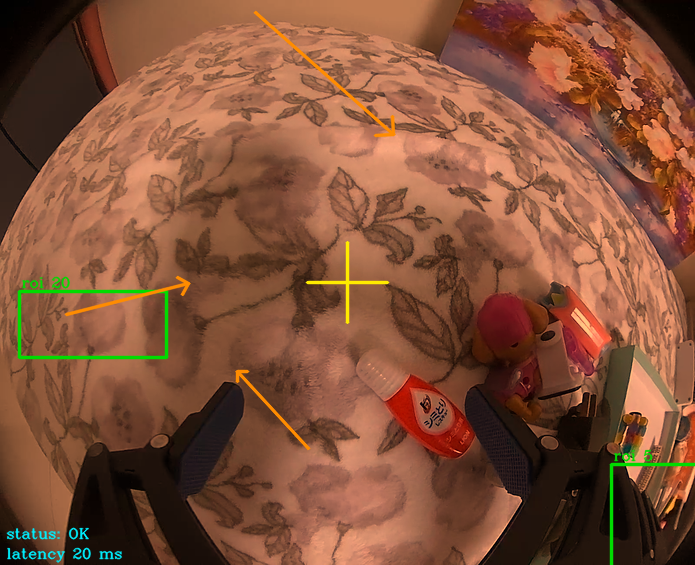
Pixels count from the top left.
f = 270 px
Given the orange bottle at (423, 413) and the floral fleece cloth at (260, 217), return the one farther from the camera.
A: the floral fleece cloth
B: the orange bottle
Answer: A
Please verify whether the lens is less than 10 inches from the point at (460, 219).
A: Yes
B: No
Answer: A
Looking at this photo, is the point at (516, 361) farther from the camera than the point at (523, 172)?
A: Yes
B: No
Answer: B
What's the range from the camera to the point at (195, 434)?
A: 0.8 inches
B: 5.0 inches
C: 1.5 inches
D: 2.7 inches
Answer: D
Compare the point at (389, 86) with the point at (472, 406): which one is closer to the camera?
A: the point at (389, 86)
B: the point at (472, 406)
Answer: B
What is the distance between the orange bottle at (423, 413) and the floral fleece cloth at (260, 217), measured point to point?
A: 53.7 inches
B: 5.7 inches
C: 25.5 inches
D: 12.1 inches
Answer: B
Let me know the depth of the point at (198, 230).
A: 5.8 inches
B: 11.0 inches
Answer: A
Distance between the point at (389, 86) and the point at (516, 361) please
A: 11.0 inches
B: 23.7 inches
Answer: A
